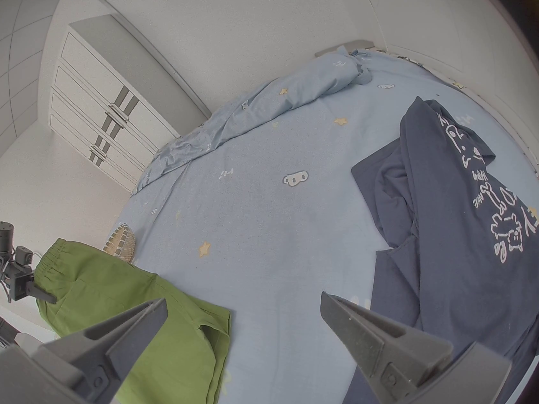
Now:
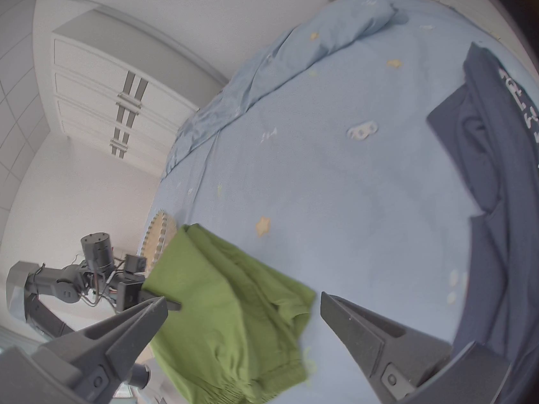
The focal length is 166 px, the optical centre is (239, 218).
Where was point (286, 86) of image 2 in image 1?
[252, 132]
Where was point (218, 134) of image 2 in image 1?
[189, 164]
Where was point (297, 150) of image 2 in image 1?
[243, 189]
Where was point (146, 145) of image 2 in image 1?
[124, 159]
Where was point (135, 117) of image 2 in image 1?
[119, 130]
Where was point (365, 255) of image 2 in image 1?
[276, 279]
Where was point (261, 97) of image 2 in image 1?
[230, 138]
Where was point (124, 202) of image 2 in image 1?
[90, 210]
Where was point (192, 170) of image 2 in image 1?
[159, 192]
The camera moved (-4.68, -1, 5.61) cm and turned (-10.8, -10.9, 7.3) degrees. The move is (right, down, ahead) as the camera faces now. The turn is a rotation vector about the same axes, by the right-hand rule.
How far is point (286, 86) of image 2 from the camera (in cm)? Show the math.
Match in image 1: (252, 132)
Lens distortion: too large to triangulate
Estimated depth ≈ 41.8 cm
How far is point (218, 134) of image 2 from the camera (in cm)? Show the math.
Match in image 1: (189, 164)
Lens distortion: too large to triangulate
Estimated depth ≈ 66.6 cm
